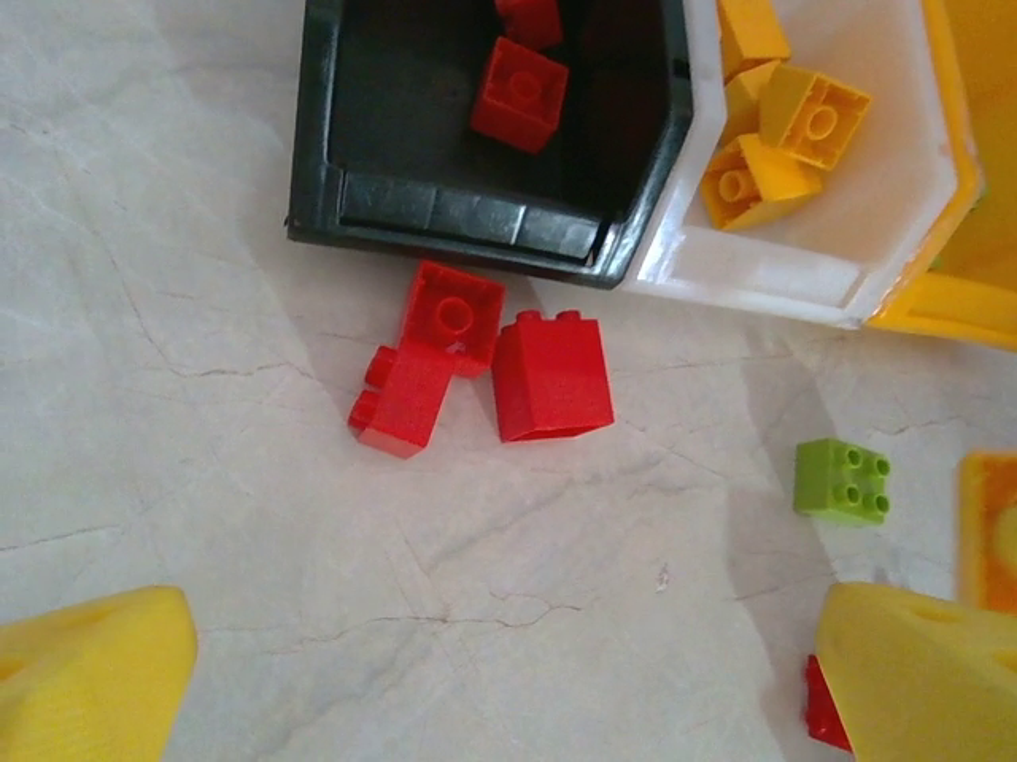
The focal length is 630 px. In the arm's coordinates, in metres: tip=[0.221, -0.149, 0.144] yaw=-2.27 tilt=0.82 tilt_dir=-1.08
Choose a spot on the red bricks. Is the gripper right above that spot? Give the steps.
Red bricks: pixel (552, 377)
Spot straight below the gripper: (359, 591)
Offset right in the image: about 0.055 m
Offset up in the image: about 0.070 m
Image right, in the arm's axes = (cos(yaw), sin(yaw)) = (cos(-2.27), sin(-2.27)) = (-0.644, -0.765)
Image up, in the arm's axes = (-sin(yaw), cos(yaw)) = (0.765, -0.644)
Move = offset right * image right + offset up * image up = 0.055 * (-0.644, -0.765) + 0.070 * (0.765, -0.644) = (0.018, -0.087) m
Target = tip + move = (0.221, -0.149) + (0.018, -0.087) = (0.239, -0.236) m
Distance to move = sqrt(0.018^2 + (-0.087)^2) = 0.089 m
Lined up (within 0.02 m)? 0.089 >= 0.02, so no
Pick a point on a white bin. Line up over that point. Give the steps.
White bin: pixel (763, 262)
Spot straight below the gripper: (359, 591)
Offset right in the image: about 0.142 m
Offset up in the image: about 0.122 m
Image right, in the arm's axes = (cos(yaw), sin(yaw)) = (cos(-2.27), sin(-2.27)) = (-0.644, -0.765)
Image up, in the arm's axes = (-sin(yaw), cos(yaw)) = (0.765, -0.644)
Move = offset right * image right + offset up * image up = 0.142 * (-0.644, -0.765) + 0.122 * (0.765, -0.644) = (0.002, -0.187) m
Target = tip + move = (0.221, -0.149) + (0.002, -0.187) = (0.223, -0.336) m
Distance to move = sqrt(0.002^2 + (-0.187)^2) = 0.187 m
Lined up already (within 0.02 m)? 0.187 >= 0.02, so no
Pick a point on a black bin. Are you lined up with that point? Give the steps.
Black bin: pixel (461, 215)
Spot straight below the gripper: (359, 591)
Offset right in the image: about 0.020 m
Offset up in the image: about 0.120 m
Image right, in the arm's axes = (cos(yaw), sin(yaw)) = (cos(-2.27), sin(-2.27)) = (-0.644, -0.765)
Image up, in the arm's axes = (-sin(yaw), cos(yaw)) = (0.765, -0.644)
Move = offset right * image right + offset up * image up = 0.020 * (-0.644, -0.765) + 0.120 * (0.765, -0.644) = (0.079, -0.093) m
Target = tip + move = (0.221, -0.149) + (0.079, -0.093) = (0.300, -0.242) m
Distance to move = sqrt(0.079^2 + (-0.093)^2) = 0.122 m
Lined up (within 0.02 m)? 0.122 >= 0.02, so no
